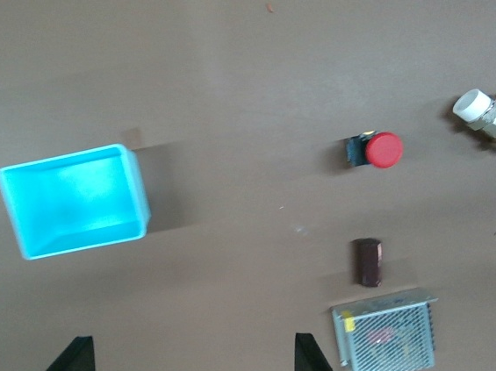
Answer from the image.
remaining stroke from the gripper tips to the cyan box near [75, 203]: 11 inches.
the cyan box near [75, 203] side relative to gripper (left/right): Left.
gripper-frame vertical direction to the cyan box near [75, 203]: Up.
